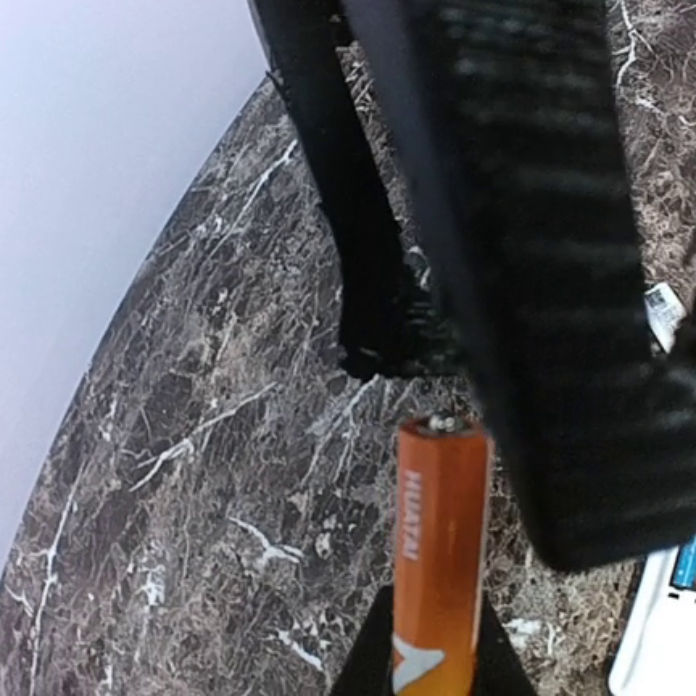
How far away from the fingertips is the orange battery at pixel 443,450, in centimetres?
around 5.5 centimetres
